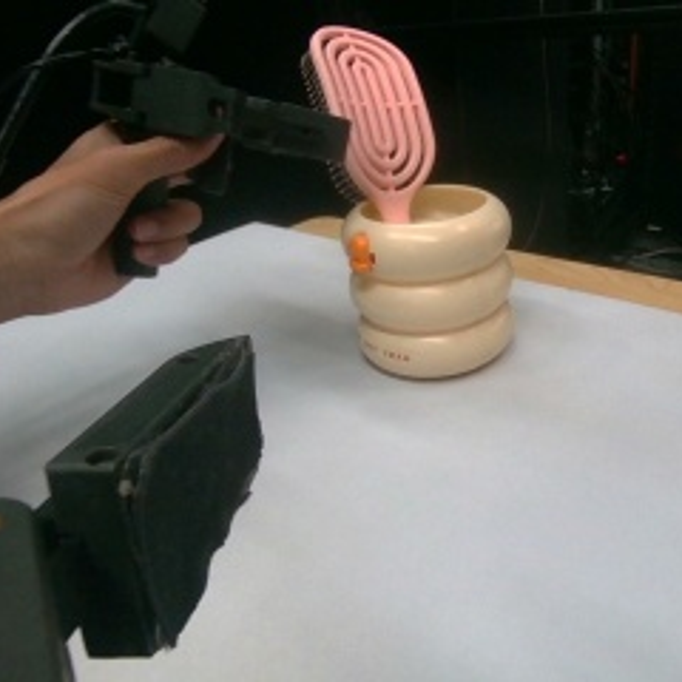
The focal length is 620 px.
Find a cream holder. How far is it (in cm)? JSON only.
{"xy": [430, 277], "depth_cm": 34.6}
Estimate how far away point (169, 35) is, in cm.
31.0
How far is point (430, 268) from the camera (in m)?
0.34
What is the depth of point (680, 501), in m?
0.28
